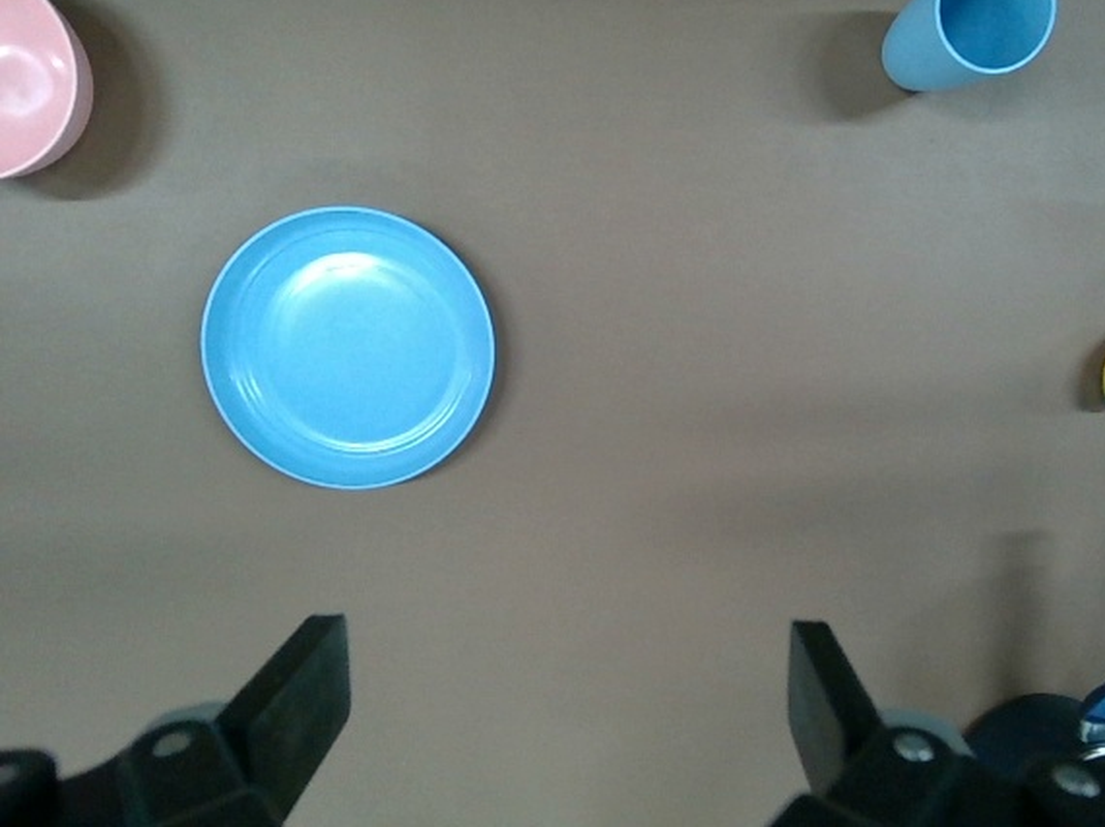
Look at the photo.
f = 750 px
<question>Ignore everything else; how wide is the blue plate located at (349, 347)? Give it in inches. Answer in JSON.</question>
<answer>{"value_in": 7.9}</answer>
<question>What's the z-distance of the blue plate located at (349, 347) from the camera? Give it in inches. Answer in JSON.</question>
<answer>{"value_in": 21.1}</answer>
